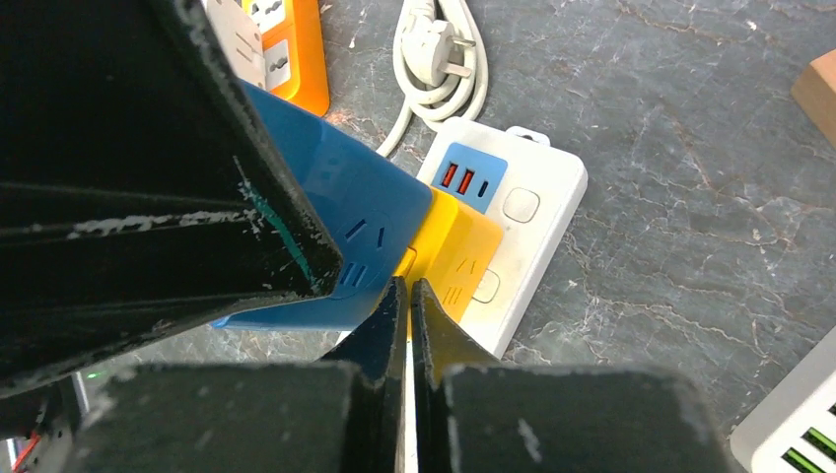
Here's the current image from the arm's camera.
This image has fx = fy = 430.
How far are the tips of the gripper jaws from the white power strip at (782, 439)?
137 mm.

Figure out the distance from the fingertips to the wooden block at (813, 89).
179 mm.

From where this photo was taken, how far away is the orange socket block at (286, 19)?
294 mm.

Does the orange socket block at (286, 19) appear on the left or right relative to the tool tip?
Left.

